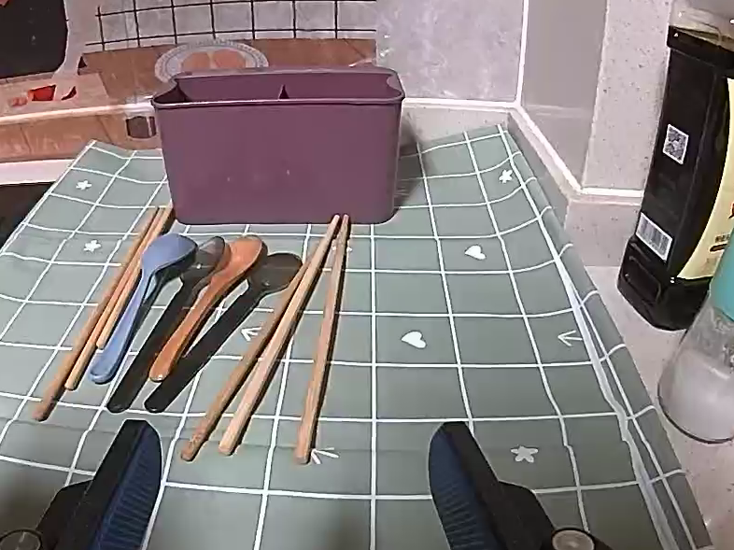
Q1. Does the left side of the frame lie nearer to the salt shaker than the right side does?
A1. no

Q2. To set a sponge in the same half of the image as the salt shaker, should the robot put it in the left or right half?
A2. right

